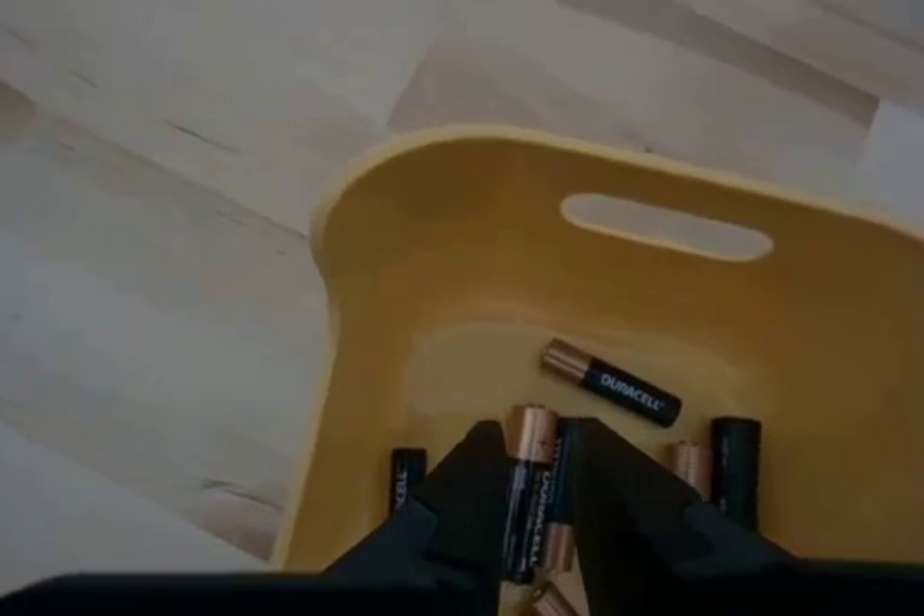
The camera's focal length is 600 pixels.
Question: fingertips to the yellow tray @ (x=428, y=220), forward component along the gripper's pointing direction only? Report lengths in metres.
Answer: 0.047 m from the fingertips.

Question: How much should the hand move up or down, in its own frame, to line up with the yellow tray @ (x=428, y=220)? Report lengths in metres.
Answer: The gripper should go 0.031 m up.

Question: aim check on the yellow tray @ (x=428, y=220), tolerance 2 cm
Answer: No

